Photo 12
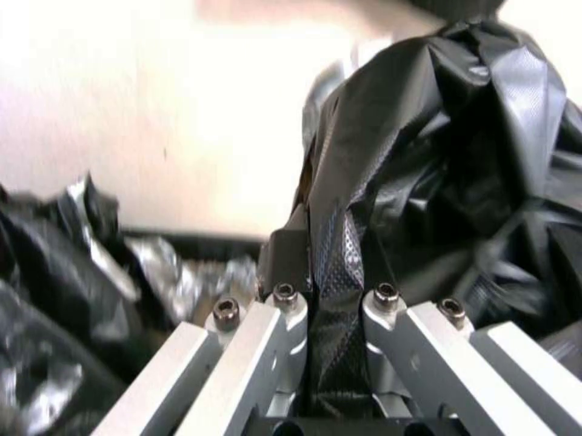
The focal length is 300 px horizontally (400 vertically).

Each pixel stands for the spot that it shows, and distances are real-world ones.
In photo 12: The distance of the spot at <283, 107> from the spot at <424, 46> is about 30 cm.
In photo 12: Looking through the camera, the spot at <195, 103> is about 39 cm away.
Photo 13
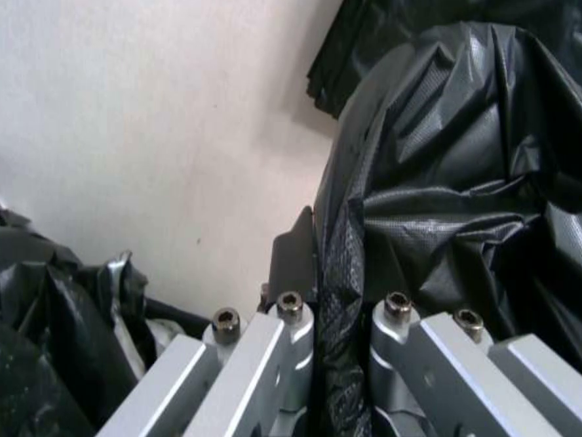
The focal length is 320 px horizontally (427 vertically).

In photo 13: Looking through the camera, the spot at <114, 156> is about 40 cm away.
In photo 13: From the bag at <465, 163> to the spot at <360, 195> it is 7 cm.
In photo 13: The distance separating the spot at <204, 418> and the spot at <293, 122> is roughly 35 cm.
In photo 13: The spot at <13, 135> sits 39 cm from the camera.
